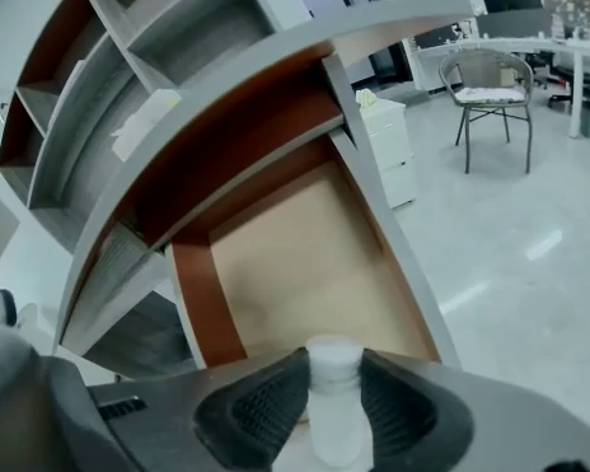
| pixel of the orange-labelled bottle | Not in this picture. |
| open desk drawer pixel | (294,261) |
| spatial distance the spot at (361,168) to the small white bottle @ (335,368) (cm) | 12.2 |
